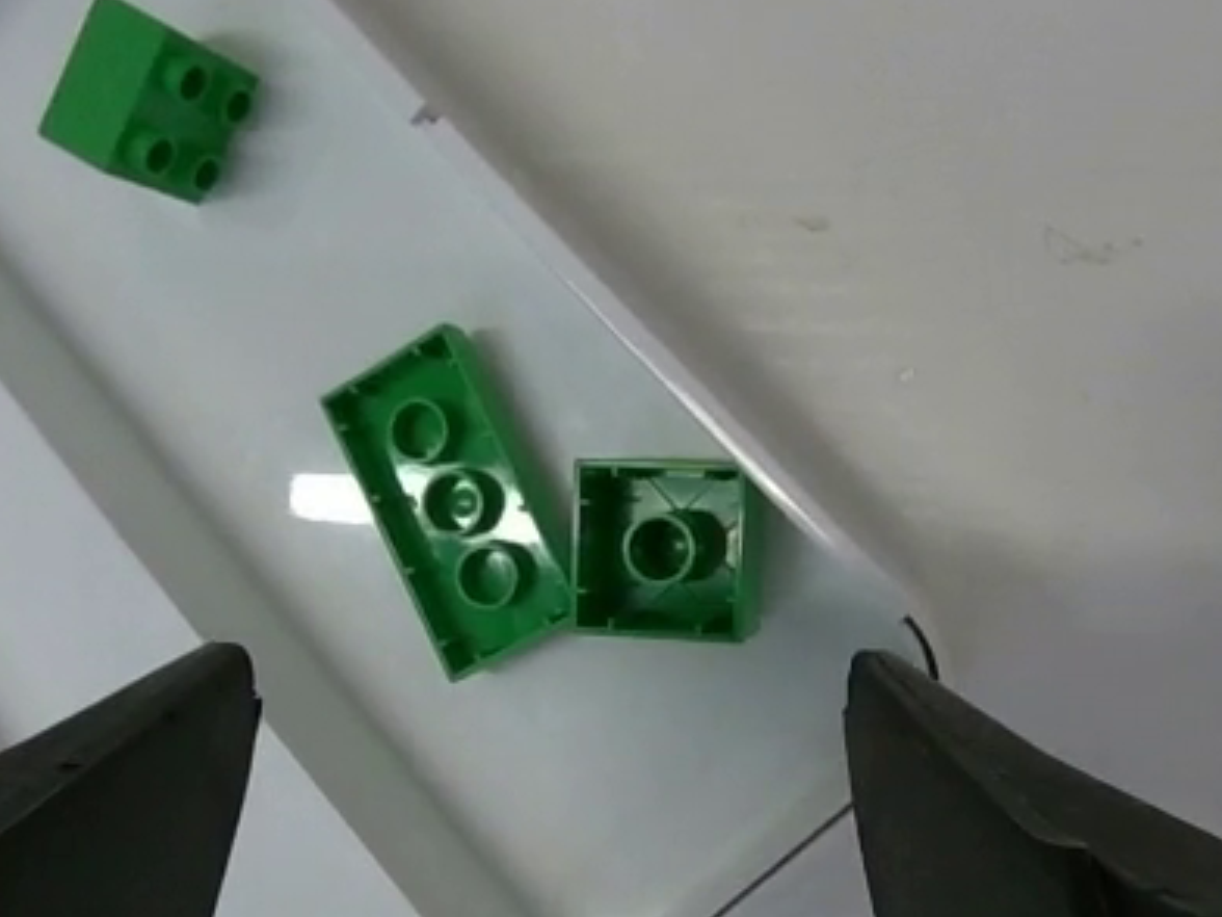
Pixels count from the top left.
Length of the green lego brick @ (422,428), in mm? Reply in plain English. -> The true length of the green lego brick @ (422,428), not its pixel size, is 63 millimeters.
